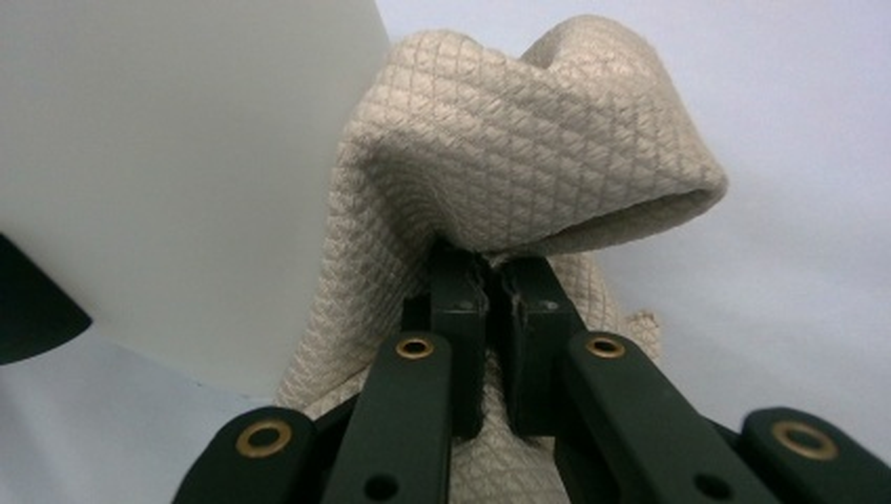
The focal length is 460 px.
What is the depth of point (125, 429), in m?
0.147
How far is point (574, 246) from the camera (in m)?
0.089
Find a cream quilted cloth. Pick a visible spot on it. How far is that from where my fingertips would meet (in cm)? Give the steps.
Where the fingertips would meet: at (480, 287), depth: about 11.2 cm
Cream quilted cloth: at (505, 177), depth: about 7.5 cm
Ahead = object depth - fingertip depth = 7.5 - 11.2 = -3.7 cm
Right of the fingertips: about 0.1 cm
Down from the fingertips: about -2.1 cm
Total distance = sqrt(ahead^2 + right^2 + down^2) = sqrt((-3.7)^2 + 0.1^2 + (-2.1)^2) = 4.3 cm
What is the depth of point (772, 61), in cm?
15.0
